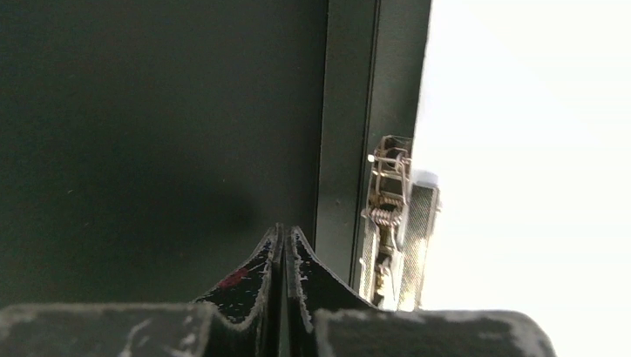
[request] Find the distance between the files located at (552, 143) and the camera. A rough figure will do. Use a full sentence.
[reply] The files located at (552, 143) appears at a camera distance of 13 centimeters.
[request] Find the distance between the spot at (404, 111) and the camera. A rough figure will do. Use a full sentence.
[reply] The spot at (404, 111) appears at a camera distance of 15 centimeters.
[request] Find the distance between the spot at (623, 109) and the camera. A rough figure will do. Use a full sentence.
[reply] The spot at (623, 109) appears at a camera distance of 12 centimeters.
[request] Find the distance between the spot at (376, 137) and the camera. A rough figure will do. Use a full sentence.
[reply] The spot at (376, 137) appears at a camera distance of 16 centimeters.
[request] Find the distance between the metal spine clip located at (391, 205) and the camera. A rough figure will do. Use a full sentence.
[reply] The metal spine clip located at (391, 205) appears at a camera distance of 16 centimeters.
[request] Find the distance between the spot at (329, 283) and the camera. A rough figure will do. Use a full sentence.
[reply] The spot at (329, 283) appears at a camera distance of 9 centimeters.
